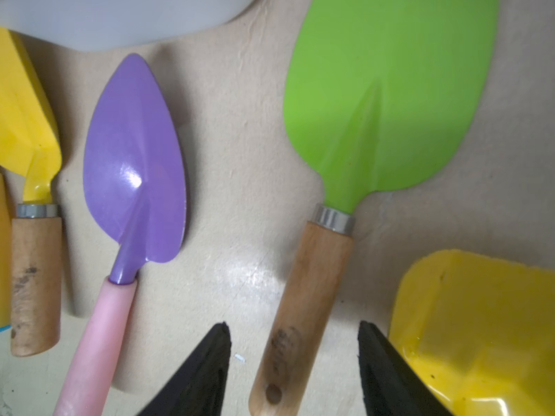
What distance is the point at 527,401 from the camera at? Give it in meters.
0.090 m.

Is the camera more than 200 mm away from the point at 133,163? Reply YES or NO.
NO.

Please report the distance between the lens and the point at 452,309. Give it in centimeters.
8.7 cm.

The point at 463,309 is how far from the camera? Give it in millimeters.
86 mm.

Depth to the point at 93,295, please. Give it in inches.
6.9 in.

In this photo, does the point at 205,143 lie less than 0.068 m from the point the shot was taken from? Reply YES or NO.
NO.

